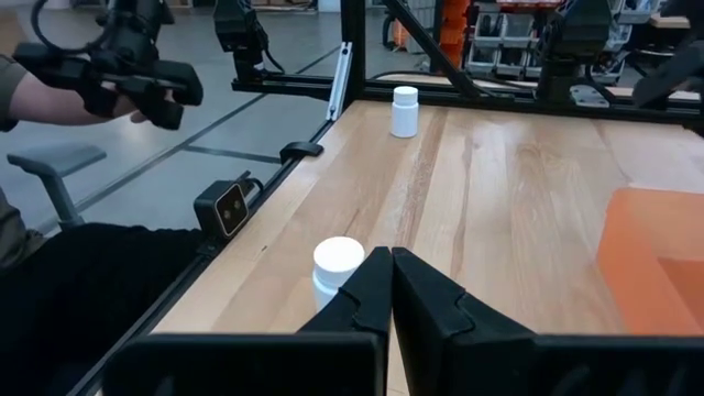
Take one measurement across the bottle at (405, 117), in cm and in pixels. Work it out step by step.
Real size ≈ 7.5 cm
Edges: (405, 86), (405, 136)
Size in the image = 136 - 86 = 50 px
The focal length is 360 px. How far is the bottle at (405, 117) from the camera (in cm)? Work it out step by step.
Distance = focal length * real size / size in the image = 360 * 7.5 / 50 = 54.0 cm
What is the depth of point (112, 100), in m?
0.435
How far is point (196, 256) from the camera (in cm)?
35.0
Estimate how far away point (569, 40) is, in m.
0.542
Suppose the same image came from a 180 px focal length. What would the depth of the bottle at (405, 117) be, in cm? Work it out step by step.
Distance = focal length * real size / size in the image = 180 * 7.5 / 50 = 27.0 cm
